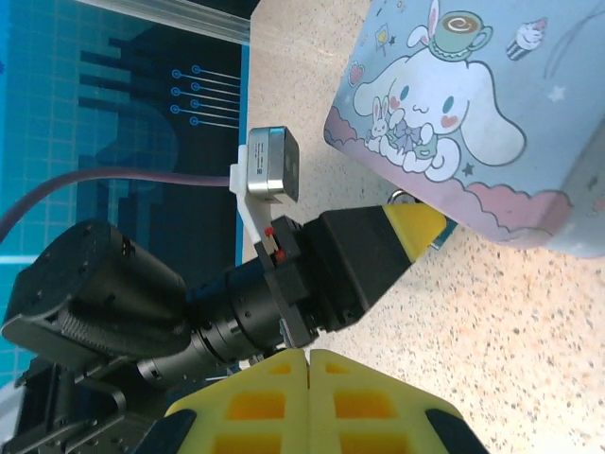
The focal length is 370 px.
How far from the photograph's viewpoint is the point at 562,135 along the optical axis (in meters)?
0.135

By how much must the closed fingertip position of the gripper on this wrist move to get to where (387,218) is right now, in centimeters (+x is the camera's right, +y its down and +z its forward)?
(4.3, -4.1, 10.6)

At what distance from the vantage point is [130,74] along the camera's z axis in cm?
71.8

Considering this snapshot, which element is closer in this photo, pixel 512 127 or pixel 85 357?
pixel 512 127

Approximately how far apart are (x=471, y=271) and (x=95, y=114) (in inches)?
28.03

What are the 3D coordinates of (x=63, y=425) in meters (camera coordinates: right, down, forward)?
(-0.139, 0.112, 0.211)

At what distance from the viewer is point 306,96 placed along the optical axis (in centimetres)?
50.3

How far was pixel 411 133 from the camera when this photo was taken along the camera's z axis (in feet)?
0.650

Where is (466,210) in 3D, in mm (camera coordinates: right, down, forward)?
(73, -9, 164)

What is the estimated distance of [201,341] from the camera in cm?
21.7

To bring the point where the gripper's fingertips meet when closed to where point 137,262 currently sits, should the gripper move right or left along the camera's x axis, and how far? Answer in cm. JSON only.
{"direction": "left", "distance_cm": 8.7}

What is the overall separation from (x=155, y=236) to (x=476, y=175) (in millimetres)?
682

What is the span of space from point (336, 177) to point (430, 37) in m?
0.240

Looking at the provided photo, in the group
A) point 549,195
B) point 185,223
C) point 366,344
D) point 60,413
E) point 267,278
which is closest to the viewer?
point 549,195

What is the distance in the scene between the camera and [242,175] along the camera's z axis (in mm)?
222

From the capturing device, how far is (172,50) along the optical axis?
2.471 ft

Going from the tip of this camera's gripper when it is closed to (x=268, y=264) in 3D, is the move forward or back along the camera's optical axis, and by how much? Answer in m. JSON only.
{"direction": "forward", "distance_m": 0.101}

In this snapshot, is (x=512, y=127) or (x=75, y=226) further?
(x=75, y=226)

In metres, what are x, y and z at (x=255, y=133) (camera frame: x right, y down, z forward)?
(-0.029, -0.058, 0.222)

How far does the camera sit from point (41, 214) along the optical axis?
2.128 ft

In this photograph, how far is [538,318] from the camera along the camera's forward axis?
216 millimetres

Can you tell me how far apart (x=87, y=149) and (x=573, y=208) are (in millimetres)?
756

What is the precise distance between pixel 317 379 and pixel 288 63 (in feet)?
1.855

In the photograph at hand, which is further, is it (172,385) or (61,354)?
(172,385)

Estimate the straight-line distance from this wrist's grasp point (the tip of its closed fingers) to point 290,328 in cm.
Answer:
9.1

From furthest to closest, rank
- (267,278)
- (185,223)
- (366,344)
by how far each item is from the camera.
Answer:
(185,223) > (366,344) > (267,278)

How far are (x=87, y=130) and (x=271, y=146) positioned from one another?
2.030 ft
